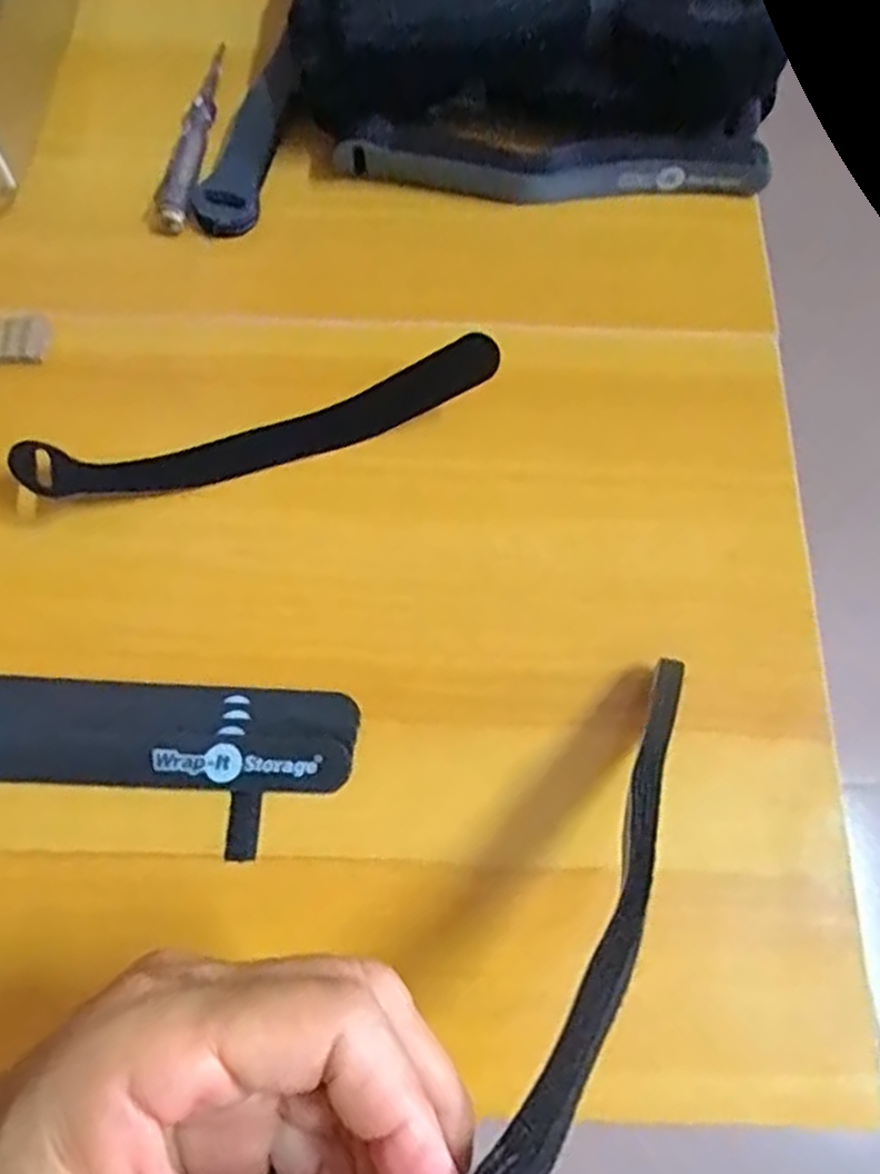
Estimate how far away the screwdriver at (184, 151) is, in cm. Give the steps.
Opposite edges: (221, 43), (168, 236)
True size across the view: about 9.6 cm
Apparent size = sqrt((221 - 168)^2 + (236 - 43)^2) = 200 px
Focal length: about 850 px
Distance = focal length * true size / apparent size = 850 * 9.6 / 200 = 40.8 cm
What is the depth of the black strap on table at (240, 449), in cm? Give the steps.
Opposite edges: (18, 483), (499, 368)
True size across the view: about 19.4 cm
Apparent size = sqrt((499 - 18)^2 + (483 - 368)^2) = 495 px
Distance = focal length * true size / apparent size = 850 * 19.4 / 495 = 33.3 cm
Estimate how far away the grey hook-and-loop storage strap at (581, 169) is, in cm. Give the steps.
Opposite edges: (332, 166), (769, 172)
True size across the view: about 20.3 cm
Apparent size = sqrt((769 - 332)^2 + (172 - 166)^2) = 437 px
Distance = focal length * true size / apparent size = 850 * 20.3 / 437 = 39.5 cm
